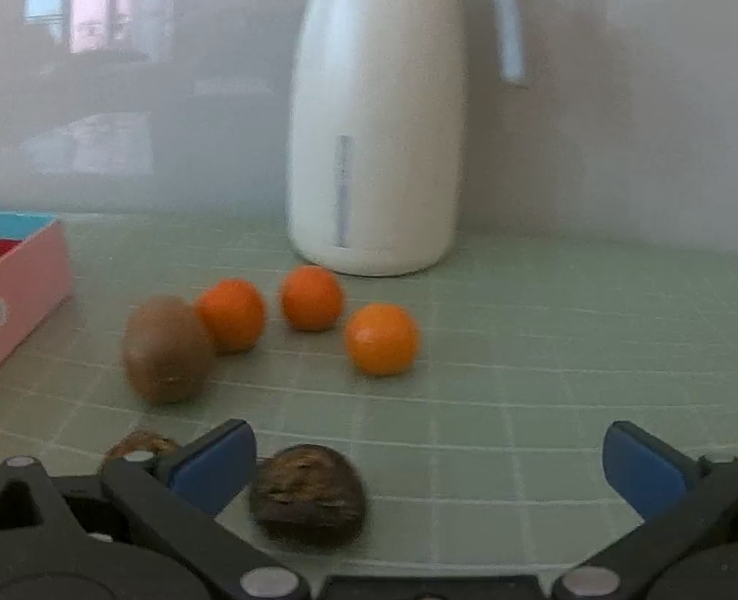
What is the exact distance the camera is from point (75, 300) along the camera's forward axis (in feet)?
1.177

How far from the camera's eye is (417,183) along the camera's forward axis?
0.372 metres

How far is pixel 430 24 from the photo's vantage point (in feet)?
1.079

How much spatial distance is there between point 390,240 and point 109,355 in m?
0.206

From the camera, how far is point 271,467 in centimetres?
19.7

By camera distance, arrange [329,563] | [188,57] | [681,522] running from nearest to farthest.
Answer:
[681,522] < [329,563] < [188,57]

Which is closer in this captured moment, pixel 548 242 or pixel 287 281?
pixel 287 281

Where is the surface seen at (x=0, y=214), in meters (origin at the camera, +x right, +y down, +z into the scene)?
(-0.289, -0.064, 0.350)

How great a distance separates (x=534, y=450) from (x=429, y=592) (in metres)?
0.206

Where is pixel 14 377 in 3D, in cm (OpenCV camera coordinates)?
(-21.3, 4.6, 27.5)

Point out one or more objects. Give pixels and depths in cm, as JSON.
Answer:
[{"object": "kiwi", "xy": [167, 340], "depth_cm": 24.9}, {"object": "jug", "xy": [379, 108], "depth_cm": 34.6}, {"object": "table", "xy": [592, 328], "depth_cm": 34.5}]

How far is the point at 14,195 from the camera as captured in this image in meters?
0.556

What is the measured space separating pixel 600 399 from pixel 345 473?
6.18 inches

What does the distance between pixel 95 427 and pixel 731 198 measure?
1.860ft

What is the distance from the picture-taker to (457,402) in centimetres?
27.7

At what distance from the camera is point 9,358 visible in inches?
11.46

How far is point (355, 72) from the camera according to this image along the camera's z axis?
34.0 cm

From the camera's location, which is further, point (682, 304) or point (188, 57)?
point (188, 57)
